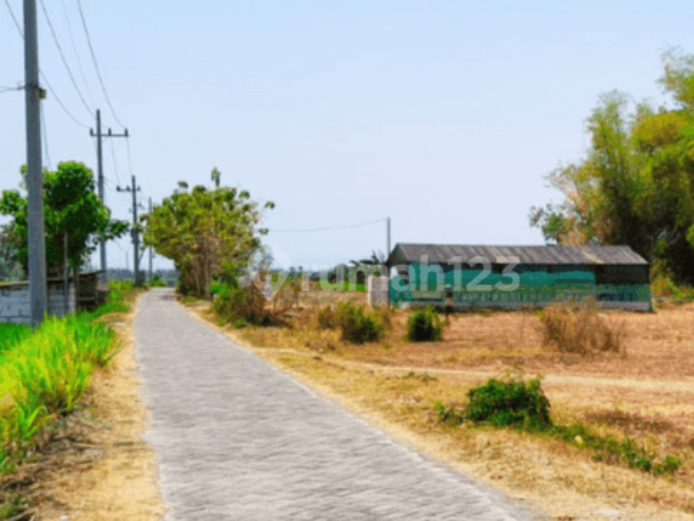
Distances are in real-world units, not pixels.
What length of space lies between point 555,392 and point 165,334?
46.5 feet

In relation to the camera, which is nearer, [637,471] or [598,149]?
[637,471]

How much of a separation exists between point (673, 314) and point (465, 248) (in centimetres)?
1135

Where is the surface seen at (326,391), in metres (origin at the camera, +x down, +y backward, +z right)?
(2.01, -12.40, -0.30)

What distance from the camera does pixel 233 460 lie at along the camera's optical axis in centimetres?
740

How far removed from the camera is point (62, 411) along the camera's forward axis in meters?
9.16

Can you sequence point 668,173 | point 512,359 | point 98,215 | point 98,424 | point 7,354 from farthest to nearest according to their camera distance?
1. point 668,173
2. point 98,215
3. point 512,359
4. point 7,354
5. point 98,424

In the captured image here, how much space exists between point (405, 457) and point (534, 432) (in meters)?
2.05

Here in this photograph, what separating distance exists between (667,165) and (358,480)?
145ft

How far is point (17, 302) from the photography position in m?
24.4

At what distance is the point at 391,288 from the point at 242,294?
13.7 meters

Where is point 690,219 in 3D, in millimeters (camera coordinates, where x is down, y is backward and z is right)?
(-2416, -47141, 20345)

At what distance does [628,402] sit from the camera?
37.7 ft

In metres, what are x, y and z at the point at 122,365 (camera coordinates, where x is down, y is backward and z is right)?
(1.98, -15.36, -4.21)

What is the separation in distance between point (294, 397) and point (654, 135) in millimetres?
43435

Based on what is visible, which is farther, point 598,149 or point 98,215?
point 598,149

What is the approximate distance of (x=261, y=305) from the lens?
26.6m

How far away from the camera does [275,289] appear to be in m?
27.1

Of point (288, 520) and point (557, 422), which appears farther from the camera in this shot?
point (557, 422)

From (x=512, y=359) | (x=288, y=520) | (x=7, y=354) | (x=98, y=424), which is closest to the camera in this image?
(x=288, y=520)

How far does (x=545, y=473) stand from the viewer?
7.14 meters

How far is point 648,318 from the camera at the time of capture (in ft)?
108

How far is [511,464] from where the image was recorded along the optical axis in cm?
749
